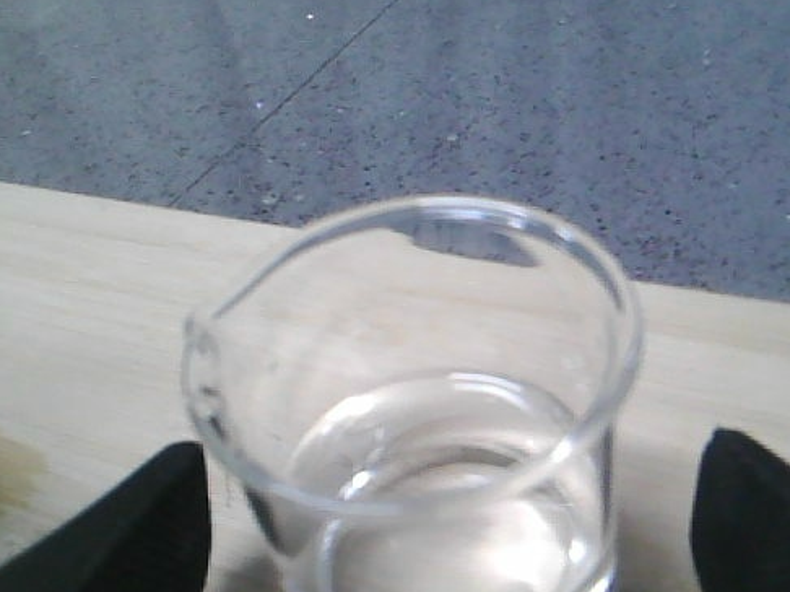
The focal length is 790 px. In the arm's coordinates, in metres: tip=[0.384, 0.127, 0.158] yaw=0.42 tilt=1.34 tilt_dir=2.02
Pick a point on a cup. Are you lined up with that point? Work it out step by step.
Cup: pixel (410, 386)
Spot straight below the gripper: (465, 492)
Offset right in the picture ~ -0.008 m
Offset up in the picture ~ 0.018 m
Picture right, in the arm's axes = (cos(yaw), sin(yaw)) = (cos(0.42), sin(0.42)) = (0.913, 0.408)
Picture up, in the arm's axes = (-sin(yaw), cos(yaw)) = (-0.408, 0.913)
Move = offset right * picture right + offset up * picture up = -0.008 * (0.913, 0.408) + 0.018 * (-0.408, 0.913) = (-0.015, 0.013) m
Target = tip + move = (0.384, 0.127) + (-0.015, 0.013) = (0.369, 0.140) m
Length of the move = sqrt((-0.015)**2 + 0.013**2) = 0.01985 m
Lined up (within 0.02 m)? 0.01985 < 0.02, so yes
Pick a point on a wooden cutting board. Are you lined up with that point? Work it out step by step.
Wooden cutting board: pixel (67, 291)
Spot straight below the gripper: (465, 492)
Offset right in the picture ~ -0.100 m
Offset up in the picture ~ 0.087 m
Picture right, in the arm's axes = (cos(yaw), sin(yaw)) = (cos(0.42), sin(0.42)) = (0.913, 0.408)
Picture up, in the arm's axes = (-sin(yaw), cos(yaw)) = (-0.408, 0.913)
Move = offset right * picture right + offset up * picture up = -0.100 * (0.913, 0.408) + 0.087 * (-0.408, 0.913) = (-0.127, 0.039) m
Target = tip + move = (0.384, 0.127) + (-0.127, 0.039) = (0.257, 0.166) m
Length of the move = sqrt((-0.127)**2 + 0.039**2) = 0.133 m
Lined up (within 0.02 m)? 0.133 >= 0.02, so no
